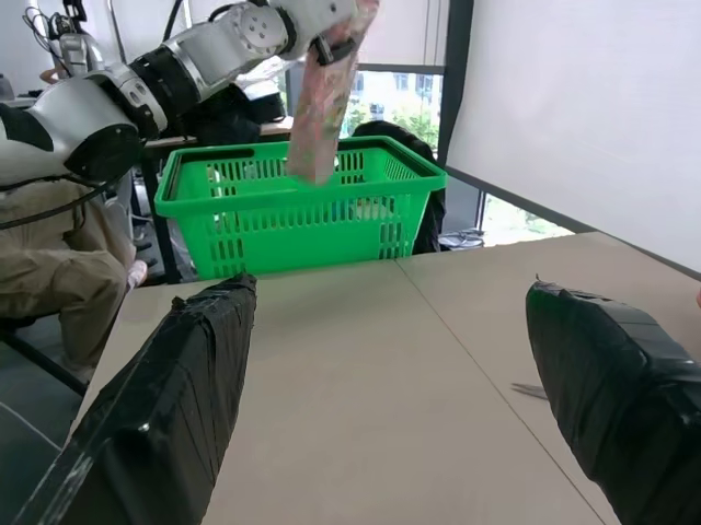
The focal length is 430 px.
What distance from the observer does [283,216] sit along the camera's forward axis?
0.599 metres

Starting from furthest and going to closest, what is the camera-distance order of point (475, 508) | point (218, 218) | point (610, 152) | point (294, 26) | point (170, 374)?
1. point (610, 152)
2. point (218, 218)
3. point (294, 26)
4. point (475, 508)
5. point (170, 374)

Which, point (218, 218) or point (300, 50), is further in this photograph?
point (218, 218)

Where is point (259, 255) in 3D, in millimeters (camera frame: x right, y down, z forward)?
(-124, -12, 621)

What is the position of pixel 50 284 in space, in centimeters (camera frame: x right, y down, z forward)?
(-70.0, 4.9, 101.7)

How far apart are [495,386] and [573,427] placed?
0.347m

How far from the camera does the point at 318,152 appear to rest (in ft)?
1.766

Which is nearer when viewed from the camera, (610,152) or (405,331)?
(405,331)

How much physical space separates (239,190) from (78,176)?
1.540ft

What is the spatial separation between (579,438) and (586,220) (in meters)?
0.936

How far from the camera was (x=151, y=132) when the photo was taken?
1.142ft

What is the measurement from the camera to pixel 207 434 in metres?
0.070

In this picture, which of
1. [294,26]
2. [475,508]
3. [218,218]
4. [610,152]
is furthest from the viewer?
[610,152]

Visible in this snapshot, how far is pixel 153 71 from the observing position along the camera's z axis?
1.104ft

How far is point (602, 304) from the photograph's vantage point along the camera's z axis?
0.079 meters

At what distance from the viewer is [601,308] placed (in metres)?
0.077

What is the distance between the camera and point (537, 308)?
9.7 cm

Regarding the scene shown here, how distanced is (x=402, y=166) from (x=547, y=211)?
0.423 meters

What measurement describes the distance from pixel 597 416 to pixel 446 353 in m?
0.387

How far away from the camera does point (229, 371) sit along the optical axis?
8.1 centimetres

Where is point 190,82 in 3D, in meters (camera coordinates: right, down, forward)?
(-0.127, -0.149, 0.350)

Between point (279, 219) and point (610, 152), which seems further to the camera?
point (610, 152)

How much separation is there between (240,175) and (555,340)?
757 millimetres
